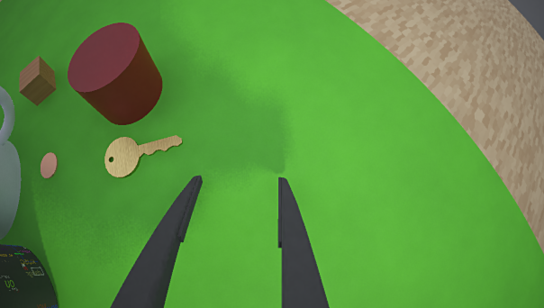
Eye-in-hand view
Operator: Is the coin at (49, 165) more than 300 mm from where the picture was taken? True or false?
Robot: False.
Operator: From the camera's point of view, how much farther is the key at (132, 154) than the cylinder at (116, 73)? Measure in millimetres. Just the number.
Robot: 29
Operator: how far away is the spot at pixel (183, 61) from the camera in this shot
Measure in millimetres. Just the number.
Robot: 160
Operator: Can you tell me whether the spot at pixel (160, 254) or the spot at pixel (502, 287) is closer to the camera?
Robot: spot at pixel (160, 254)
Operator: What's the distance between the coin at (49, 165) and the block at (37, 81)? Measure in millimetres. Just the number.
Robot: 68
Operator: Figure out whether the spot at pixel (129, 73) or the spot at pixel (213, 96) is nearer the camera.
Robot: spot at pixel (129, 73)
